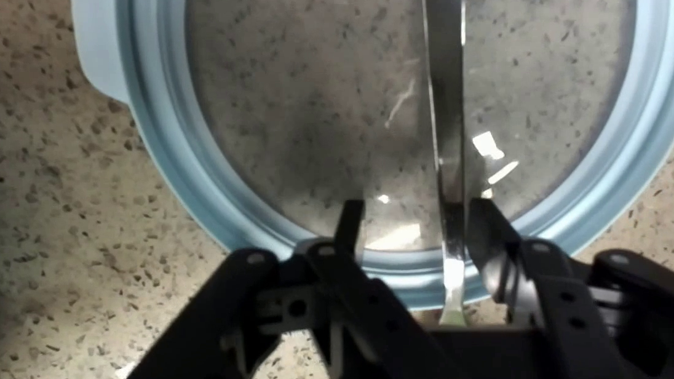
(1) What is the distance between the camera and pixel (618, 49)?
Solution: 6.4 in
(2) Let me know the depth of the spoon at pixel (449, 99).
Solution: 6.3 in
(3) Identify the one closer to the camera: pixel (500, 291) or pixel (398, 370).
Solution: pixel (398, 370)
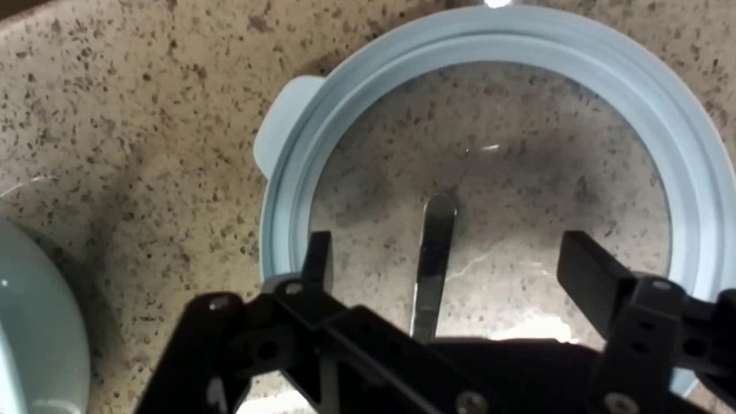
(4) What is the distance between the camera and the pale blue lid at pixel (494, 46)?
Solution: 6.7 in
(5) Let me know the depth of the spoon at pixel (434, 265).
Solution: 7.3 in
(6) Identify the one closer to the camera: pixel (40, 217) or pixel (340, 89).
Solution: pixel (340, 89)
